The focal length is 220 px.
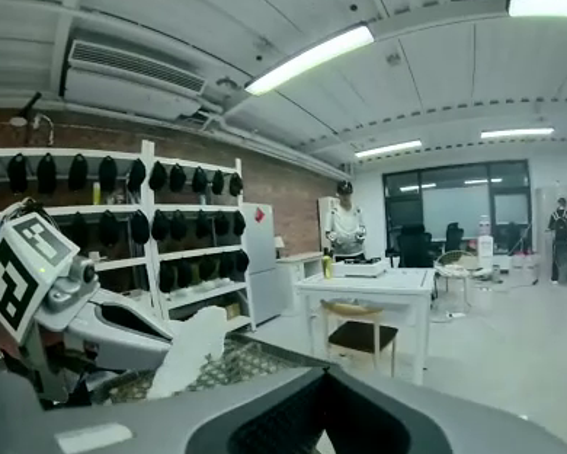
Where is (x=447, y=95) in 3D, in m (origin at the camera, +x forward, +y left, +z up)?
(2.296, -2.074, 1.885)

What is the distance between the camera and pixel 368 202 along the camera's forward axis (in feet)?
16.662

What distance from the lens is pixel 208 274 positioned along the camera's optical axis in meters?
2.128

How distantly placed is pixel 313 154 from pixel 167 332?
4.932m

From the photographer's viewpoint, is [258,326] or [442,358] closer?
[442,358]

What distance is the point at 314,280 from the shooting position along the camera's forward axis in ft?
4.505

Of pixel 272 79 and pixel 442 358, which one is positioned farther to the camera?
pixel 272 79

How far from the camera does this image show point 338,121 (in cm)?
340.7

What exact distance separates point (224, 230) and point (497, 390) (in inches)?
105.81

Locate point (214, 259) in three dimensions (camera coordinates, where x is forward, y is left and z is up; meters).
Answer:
(2.222, 0.704, -0.318)

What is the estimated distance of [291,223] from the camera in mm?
4230

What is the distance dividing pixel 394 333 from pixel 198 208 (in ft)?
6.528

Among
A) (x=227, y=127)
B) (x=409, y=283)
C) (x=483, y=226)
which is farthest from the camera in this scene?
(x=483, y=226)

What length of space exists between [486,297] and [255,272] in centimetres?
330.4

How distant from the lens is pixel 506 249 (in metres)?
3.171

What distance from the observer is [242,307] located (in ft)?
8.502

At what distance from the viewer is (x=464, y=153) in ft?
11.963
